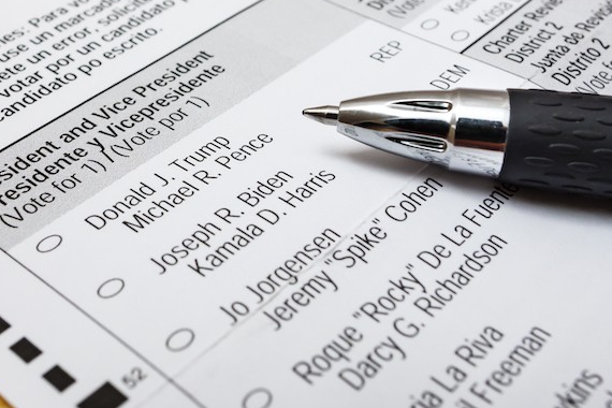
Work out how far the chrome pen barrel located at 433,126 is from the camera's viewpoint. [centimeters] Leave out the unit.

13.0

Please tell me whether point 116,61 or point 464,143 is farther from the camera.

point 116,61

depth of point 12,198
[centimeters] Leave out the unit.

13.5

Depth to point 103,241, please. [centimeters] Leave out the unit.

12.9

